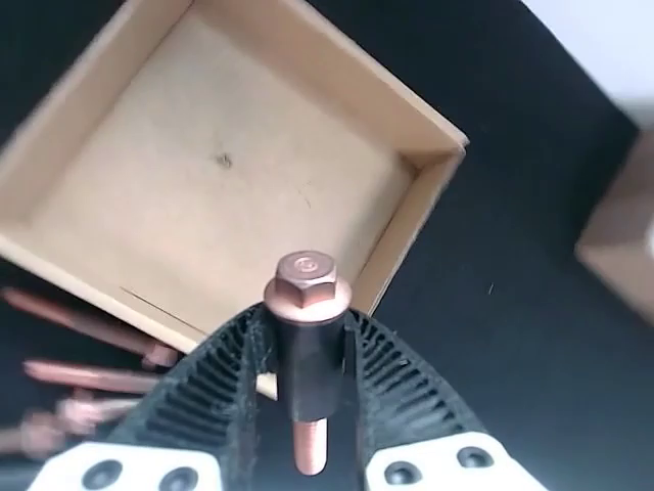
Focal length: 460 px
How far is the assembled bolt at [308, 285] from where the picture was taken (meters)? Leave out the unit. 0.117
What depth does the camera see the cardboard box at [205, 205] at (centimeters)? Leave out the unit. 23.7
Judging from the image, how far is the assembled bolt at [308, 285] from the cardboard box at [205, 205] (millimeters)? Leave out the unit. 135
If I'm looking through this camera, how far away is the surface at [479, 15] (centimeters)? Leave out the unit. 30.2
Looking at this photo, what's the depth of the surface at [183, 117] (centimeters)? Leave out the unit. 23.7
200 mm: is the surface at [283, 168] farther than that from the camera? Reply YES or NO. YES
